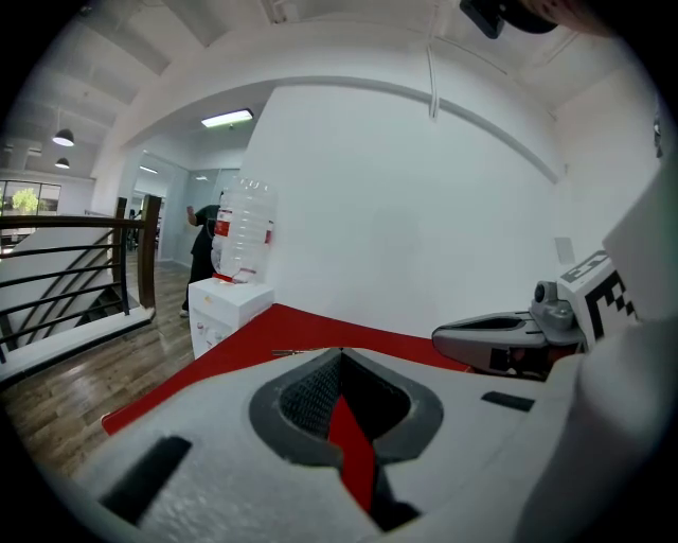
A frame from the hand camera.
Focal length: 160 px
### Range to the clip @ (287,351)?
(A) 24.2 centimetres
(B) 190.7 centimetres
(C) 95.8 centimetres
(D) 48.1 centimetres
D

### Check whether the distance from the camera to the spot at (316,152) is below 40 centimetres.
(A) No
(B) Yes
A

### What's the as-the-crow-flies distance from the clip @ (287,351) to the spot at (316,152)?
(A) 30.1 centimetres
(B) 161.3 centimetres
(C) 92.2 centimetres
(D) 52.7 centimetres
C

